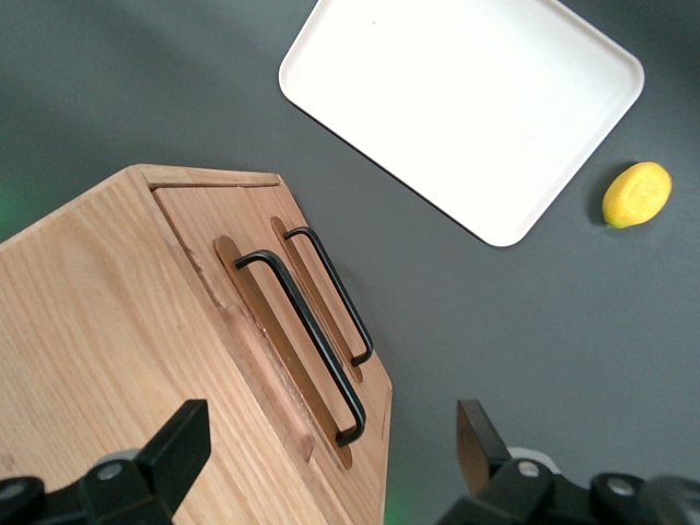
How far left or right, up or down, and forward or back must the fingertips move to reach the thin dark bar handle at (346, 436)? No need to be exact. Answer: Right by 0 inches / down by 4 inches / forward by 6 inches.
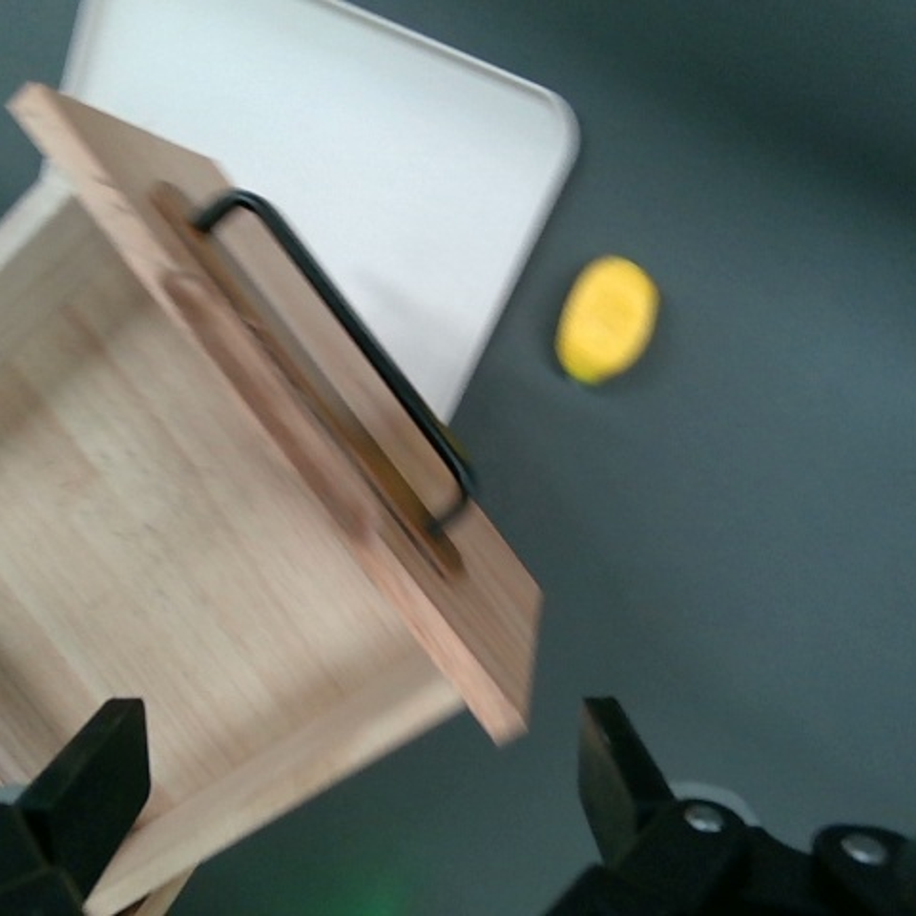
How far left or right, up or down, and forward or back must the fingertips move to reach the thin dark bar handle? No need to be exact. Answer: Left by 2 inches / up by 5 inches / forward by 5 inches.
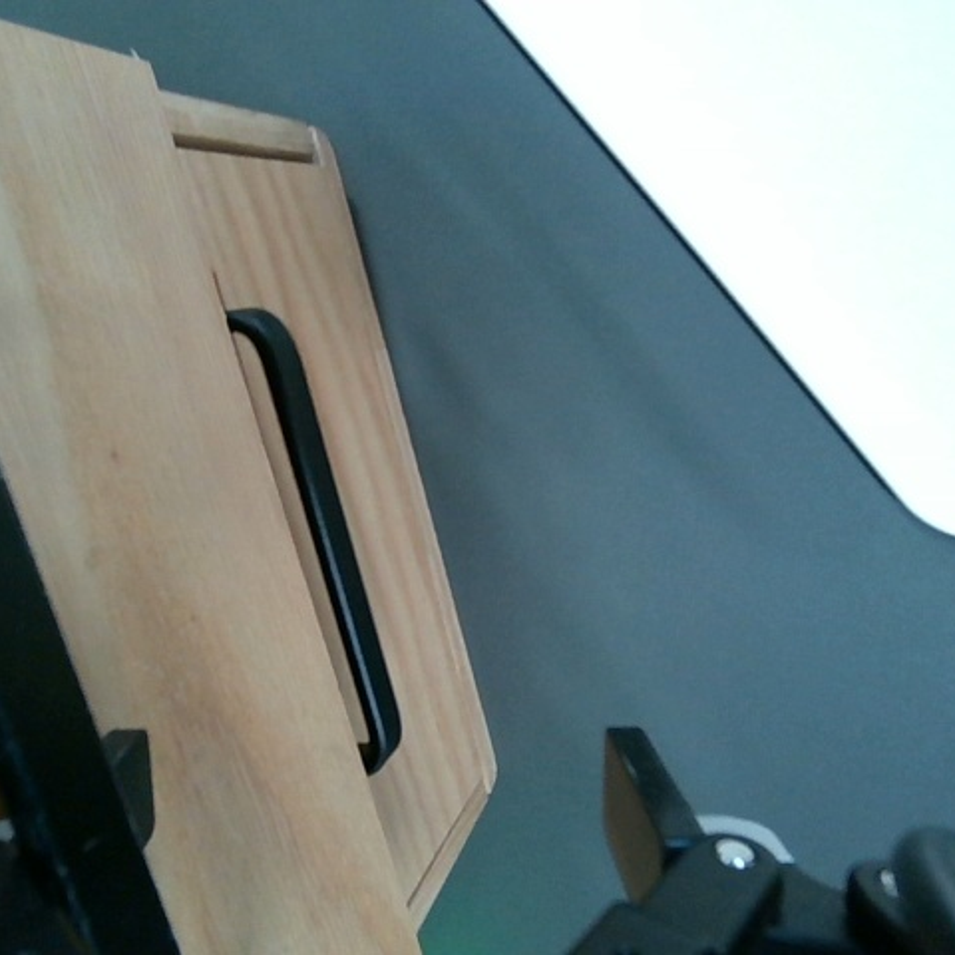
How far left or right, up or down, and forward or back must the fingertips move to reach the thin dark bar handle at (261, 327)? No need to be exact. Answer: Left by 2 inches / up by 4 inches / forward by 4 inches.
